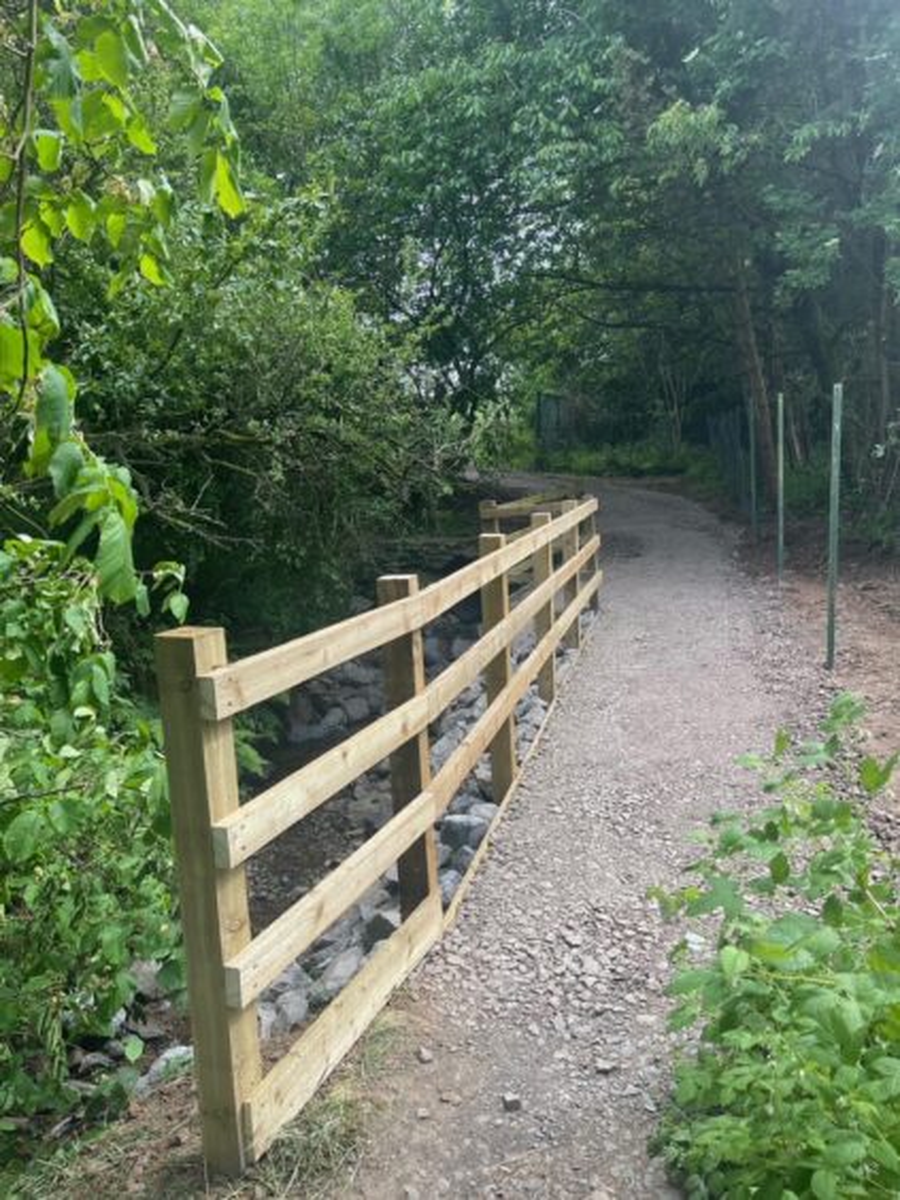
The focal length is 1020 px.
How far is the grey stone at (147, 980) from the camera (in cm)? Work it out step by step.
Opposite edges: (149, 959), (149, 1001)
Real size ≈ 18.3 cm
Apparent size = 1001 − 959 = 42 px
Depth = focal length × real size ÷ apparent size = 1020 × 18.3 ÷ 42 = 444.4 cm
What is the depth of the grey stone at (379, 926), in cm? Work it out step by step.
Opposite edges: (363, 942), (399, 910)
Real size ≈ 18.9 cm
Apparent size = √((399 − 363)² + (942 − 910)²) = 48 px
Depth = focal length × real size ÷ apparent size = 1020 × 18.9 ÷ 48 = 401.6 cm
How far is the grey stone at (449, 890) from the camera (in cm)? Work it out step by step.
Opposite edges: (458, 872), (443, 905)
Real size ≈ 15.0 cm
Apparent size = √((458 − 443)² + (905 − 872)²) = 36 px
Depth = focal length × real size ÷ apparent size = 1020 × 15.0 ÷ 36 = 425.0 cm
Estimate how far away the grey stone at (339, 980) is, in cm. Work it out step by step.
Opposite edges: (361, 945), (311, 1007)
Real size ≈ 30.4 cm
Apparent size = √((361 − 311)² + (1007 − 945)²) = 80 px
Depth = focal length × real size ÷ apparent size = 1020 × 30.4 ÷ 80 = 387.6 cm
